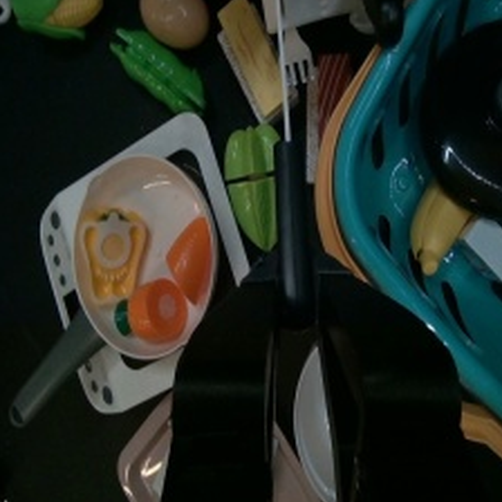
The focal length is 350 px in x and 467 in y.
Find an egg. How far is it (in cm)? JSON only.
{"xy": [173, 12], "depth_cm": 27.3}
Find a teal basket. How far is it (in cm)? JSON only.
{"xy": [382, 166], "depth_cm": 27.2}
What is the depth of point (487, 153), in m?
0.233
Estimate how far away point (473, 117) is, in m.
0.237
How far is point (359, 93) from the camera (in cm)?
17.1
